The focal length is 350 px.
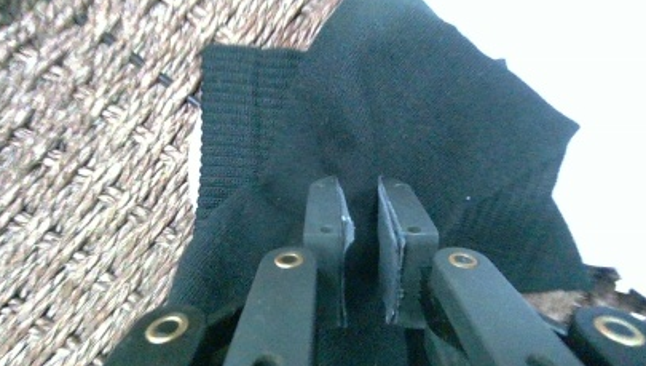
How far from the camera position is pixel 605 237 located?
0.430 feet

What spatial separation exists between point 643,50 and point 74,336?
0.245 metres

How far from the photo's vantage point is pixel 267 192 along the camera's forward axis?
99 millimetres

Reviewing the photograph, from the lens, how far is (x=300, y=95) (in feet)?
0.333

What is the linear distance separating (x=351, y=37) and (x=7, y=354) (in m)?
0.159

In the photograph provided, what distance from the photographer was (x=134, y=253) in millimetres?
127

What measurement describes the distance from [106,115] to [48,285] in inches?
2.53

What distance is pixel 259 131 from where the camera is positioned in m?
0.101

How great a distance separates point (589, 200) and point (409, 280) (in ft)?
0.328

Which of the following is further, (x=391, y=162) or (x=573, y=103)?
(x=573, y=103)

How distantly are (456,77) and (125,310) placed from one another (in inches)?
5.46

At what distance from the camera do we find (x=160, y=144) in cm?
12.8

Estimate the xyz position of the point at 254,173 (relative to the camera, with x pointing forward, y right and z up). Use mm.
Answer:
(99, -20, 3)

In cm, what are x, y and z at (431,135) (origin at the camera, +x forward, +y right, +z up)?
(10.4, 3.3, 1.4)

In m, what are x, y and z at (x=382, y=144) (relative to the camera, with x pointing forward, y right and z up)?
(0.102, 0.017, 0.011)

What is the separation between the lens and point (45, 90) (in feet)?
0.403

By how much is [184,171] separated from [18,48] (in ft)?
0.231

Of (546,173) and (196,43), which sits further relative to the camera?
(196,43)

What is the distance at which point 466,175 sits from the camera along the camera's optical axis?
10.3cm

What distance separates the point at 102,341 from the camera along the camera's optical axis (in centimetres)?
12.6

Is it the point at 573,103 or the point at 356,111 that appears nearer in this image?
the point at 356,111
